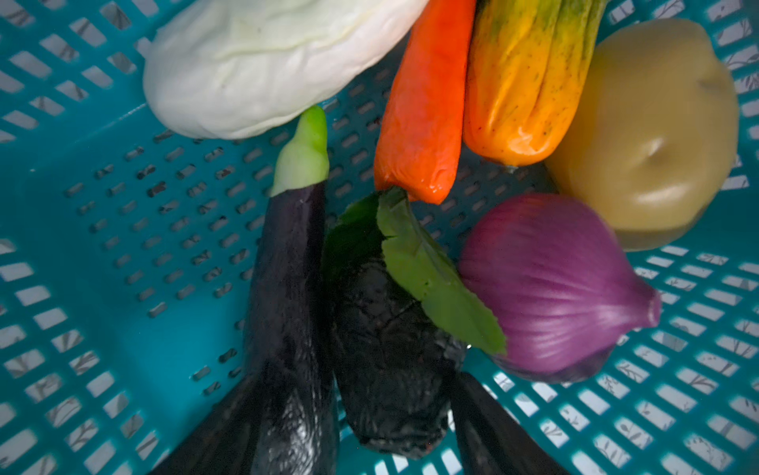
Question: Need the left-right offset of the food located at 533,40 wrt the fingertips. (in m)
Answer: right by 0.067

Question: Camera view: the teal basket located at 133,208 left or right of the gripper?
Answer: left

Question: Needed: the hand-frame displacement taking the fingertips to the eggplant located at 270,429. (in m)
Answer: left by 0.026, down by 0.000 and back by 0.012

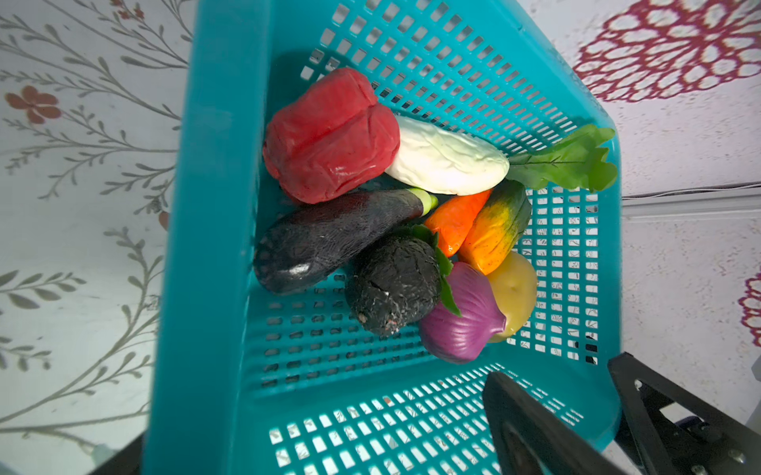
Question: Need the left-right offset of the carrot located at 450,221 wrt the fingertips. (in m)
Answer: right by 0.079

